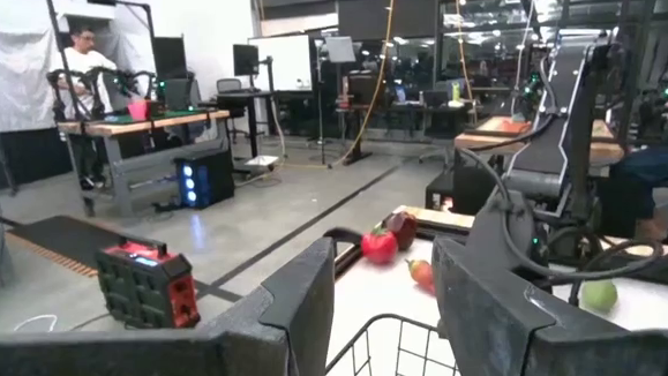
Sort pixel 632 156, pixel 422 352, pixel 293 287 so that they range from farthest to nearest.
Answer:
pixel 632 156
pixel 422 352
pixel 293 287

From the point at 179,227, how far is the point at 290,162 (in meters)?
1.97

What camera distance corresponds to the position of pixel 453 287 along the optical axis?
86 mm

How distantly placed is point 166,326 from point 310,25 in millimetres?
4501

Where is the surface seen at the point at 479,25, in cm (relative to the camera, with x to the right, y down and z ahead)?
(168.5, -187.8, 425.0)

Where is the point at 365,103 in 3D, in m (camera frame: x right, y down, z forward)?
(0.346, -0.931, 4.107)

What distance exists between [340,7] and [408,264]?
4917mm

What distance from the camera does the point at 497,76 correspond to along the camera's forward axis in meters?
4.26

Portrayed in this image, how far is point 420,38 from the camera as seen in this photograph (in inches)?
178.25

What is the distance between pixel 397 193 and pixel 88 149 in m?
2.73

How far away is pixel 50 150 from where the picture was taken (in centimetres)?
416.8

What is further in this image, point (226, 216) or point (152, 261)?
point (226, 216)

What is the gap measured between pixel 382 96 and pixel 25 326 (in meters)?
3.51

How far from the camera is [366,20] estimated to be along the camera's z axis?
4.76 meters

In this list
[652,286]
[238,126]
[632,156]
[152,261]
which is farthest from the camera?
[238,126]

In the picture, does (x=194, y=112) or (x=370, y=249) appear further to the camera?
(x=194, y=112)

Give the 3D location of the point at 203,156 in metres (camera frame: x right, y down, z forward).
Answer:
(-1.141, -0.278, 3.321)

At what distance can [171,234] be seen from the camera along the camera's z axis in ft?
9.49

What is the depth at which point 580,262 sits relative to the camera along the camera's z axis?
0.67 meters

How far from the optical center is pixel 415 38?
4549mm

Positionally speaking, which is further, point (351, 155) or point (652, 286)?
point (351, 155)

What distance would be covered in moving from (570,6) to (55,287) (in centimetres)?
511.5

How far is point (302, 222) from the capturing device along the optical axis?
2988 mm
